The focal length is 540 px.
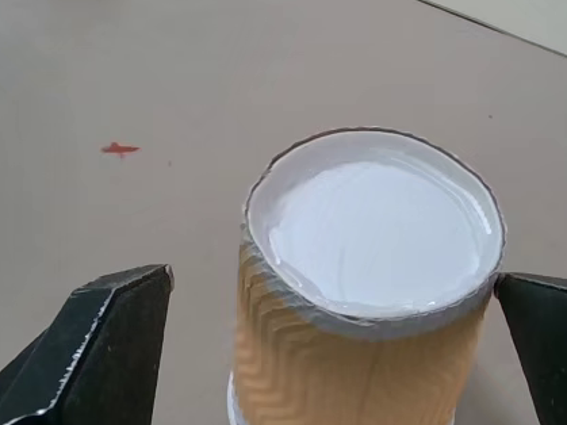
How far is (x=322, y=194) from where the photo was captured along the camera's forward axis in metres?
0.12

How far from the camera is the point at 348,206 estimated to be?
121 millimetres

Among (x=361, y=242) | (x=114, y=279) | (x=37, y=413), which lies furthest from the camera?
(x=361, y=242)

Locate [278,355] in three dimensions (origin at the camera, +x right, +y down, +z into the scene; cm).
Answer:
(-0.1, 3.1, 11.4)

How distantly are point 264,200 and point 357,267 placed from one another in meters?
0.03

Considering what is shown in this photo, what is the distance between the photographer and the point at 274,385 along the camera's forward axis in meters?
0.12

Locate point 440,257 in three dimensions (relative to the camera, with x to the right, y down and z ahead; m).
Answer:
(0.033, 0.009, 0.110)

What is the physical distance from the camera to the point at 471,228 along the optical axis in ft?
0.39

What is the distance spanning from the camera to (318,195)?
12.3 cm

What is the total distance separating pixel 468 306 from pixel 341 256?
0.090 feet

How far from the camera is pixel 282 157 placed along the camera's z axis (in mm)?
130

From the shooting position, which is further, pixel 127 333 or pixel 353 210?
pixel 353 210

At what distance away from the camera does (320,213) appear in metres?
0.12

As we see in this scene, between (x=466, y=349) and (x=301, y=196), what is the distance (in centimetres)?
5.1

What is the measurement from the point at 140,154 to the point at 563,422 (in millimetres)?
210

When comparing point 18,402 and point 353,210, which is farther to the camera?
point 353,210

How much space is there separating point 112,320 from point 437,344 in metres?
0.07

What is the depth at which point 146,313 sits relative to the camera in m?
0.09

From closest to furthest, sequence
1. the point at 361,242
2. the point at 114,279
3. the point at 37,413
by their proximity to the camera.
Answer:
1. the point at 37,413
2. the point at 114,279
3. the point at 361,242

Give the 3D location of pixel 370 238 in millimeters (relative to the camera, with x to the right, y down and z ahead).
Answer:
(19, 6, 114)

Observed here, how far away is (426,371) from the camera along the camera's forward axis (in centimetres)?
11.0

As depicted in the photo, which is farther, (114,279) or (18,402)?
(114,279)

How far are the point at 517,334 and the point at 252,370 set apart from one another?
0.06m
